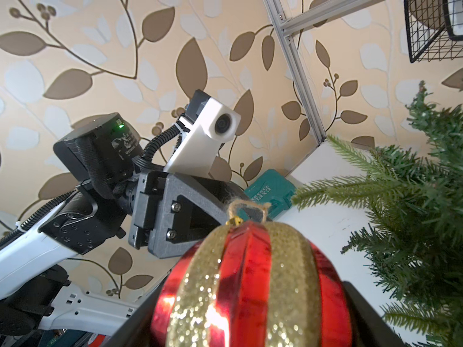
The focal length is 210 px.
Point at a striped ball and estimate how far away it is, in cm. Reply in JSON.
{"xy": [251, 307], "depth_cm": 6.0}
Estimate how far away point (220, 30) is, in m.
0.63
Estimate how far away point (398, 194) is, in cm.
17.7
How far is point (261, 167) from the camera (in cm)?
85.1
